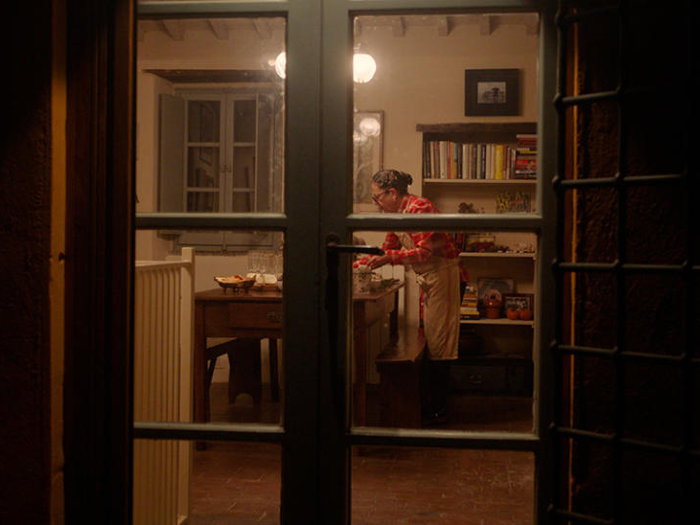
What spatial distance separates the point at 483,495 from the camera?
3417mm

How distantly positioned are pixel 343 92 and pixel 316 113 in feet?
0.27

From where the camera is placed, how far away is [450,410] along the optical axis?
16.2 ft

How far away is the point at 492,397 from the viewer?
5605 millimetres

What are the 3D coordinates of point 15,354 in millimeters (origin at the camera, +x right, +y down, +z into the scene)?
(-705, 193, 1453)

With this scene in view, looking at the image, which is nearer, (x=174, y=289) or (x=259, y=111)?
(x=174, y=289)

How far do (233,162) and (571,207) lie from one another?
5.01m

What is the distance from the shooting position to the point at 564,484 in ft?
4.94

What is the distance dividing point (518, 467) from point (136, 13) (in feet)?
10.4

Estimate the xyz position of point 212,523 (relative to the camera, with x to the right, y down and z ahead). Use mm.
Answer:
(-595, 1129, 3003)

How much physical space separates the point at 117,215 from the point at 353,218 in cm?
53

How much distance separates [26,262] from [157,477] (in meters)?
0.96

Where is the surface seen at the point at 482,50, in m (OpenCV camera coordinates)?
(1.19, -1.91, 6.28)

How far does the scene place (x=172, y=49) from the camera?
644 centimetres

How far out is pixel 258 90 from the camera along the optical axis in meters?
6.29

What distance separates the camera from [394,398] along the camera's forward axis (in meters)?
3.86

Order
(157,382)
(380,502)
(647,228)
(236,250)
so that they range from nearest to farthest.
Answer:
1. (647,228)
2. (157,382)
3. (380,502)
4. (236,250)

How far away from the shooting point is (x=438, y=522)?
3.06m

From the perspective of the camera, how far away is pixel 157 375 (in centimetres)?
213

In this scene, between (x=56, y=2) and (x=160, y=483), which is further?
(x=160, y=483)

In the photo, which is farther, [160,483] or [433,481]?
[433,481]

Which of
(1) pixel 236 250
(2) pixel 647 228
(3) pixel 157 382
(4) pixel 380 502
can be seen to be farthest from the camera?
(1) pixel 236 250

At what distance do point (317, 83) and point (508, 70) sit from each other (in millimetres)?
4979
